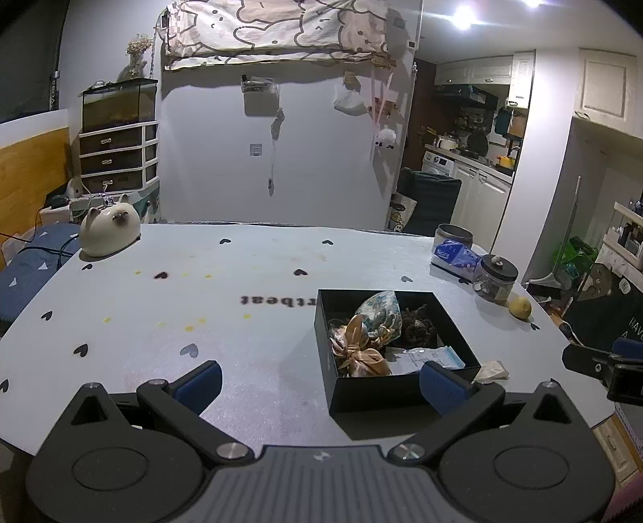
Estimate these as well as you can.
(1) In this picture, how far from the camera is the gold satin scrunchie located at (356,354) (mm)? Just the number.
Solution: 357
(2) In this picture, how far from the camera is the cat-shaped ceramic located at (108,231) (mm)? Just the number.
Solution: 571
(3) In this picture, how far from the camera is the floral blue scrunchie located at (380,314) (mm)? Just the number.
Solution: 406
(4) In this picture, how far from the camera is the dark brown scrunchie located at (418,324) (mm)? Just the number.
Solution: 444
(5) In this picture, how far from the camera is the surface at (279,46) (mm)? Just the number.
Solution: 921
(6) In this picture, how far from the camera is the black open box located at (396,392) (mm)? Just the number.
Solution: 343
